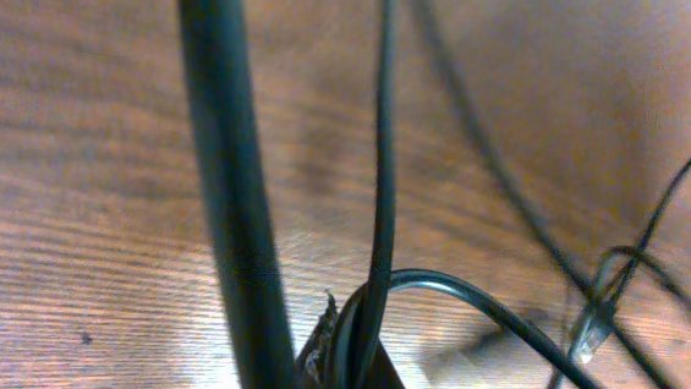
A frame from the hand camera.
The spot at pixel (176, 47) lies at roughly 101 millimetres from the camera.
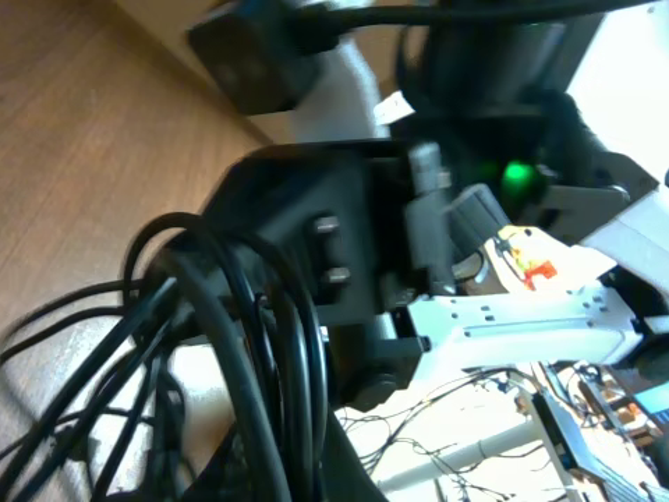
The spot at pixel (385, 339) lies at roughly 371 millimetres from the camera.
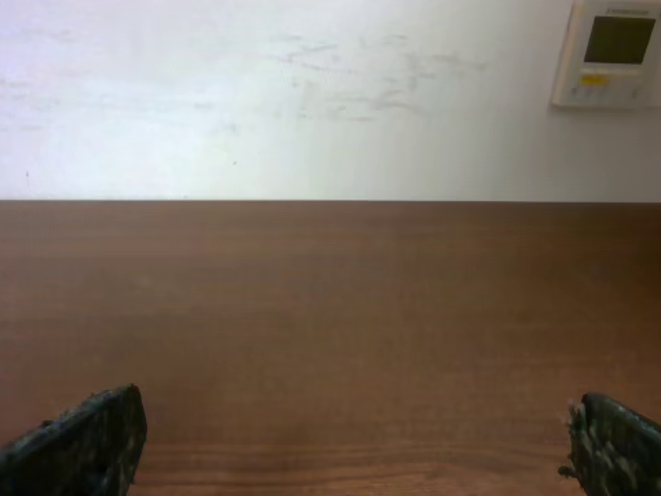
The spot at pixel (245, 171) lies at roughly 610 millimetres from the camera.
